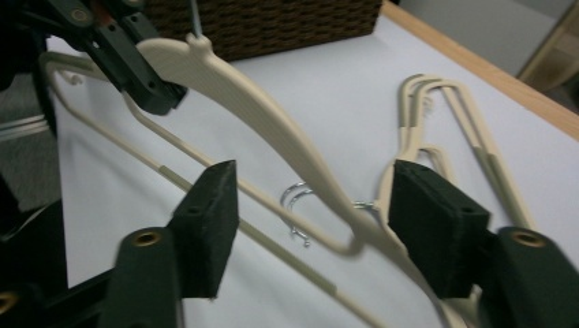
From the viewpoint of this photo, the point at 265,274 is 0.21 m away.
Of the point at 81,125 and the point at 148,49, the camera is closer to the point at 148,49.
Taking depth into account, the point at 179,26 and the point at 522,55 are 1.42 m apart.
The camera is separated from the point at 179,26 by 0.33 m.
